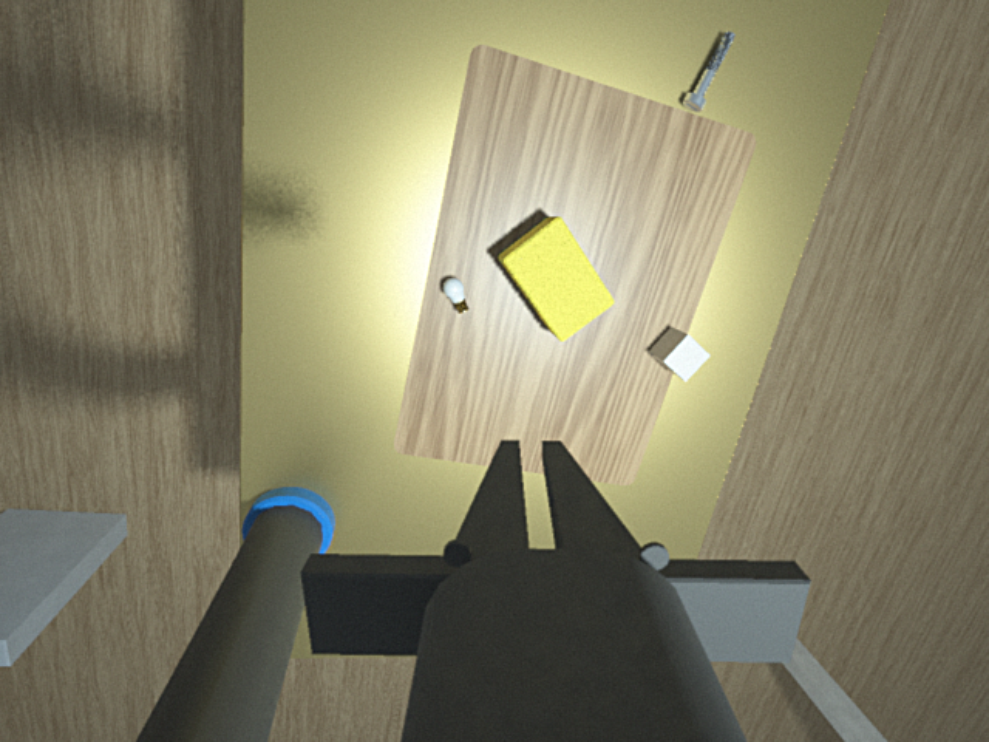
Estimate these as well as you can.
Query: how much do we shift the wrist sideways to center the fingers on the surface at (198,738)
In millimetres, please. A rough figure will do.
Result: Left by 172 mm
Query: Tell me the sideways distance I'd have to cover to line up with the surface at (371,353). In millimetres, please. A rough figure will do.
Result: Left by 137 mm
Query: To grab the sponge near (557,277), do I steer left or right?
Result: Right
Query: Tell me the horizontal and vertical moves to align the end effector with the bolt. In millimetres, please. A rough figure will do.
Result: Right by 173 mm and up by 188 mm
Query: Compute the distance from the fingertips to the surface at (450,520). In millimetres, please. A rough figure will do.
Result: 429 mm
